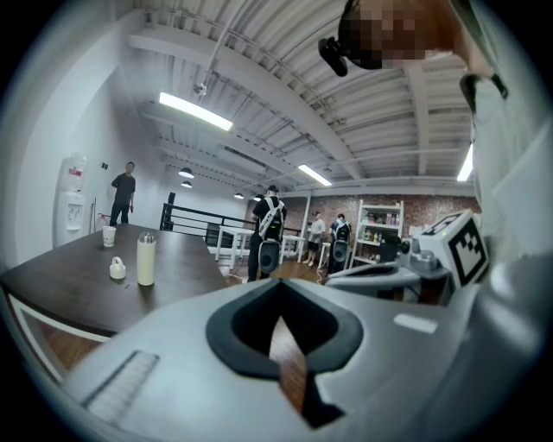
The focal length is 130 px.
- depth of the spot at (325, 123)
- 6.2 feet
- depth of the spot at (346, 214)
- 11.8 feet
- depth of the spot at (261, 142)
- 9.6 feet
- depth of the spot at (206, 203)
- 16.5 feet
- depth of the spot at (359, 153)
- 8.1 feet
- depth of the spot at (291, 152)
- 10.4 feet
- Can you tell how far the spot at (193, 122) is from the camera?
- 7.0 feet
